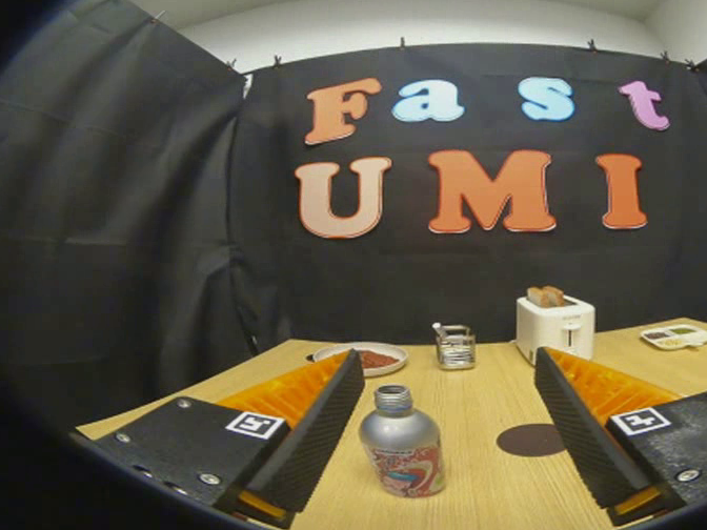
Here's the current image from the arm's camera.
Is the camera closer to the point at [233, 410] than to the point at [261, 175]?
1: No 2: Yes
2
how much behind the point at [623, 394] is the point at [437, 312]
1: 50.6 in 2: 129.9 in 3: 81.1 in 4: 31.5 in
4
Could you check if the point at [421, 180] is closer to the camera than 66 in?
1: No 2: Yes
2
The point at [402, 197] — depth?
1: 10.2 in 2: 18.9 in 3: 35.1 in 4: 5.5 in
3
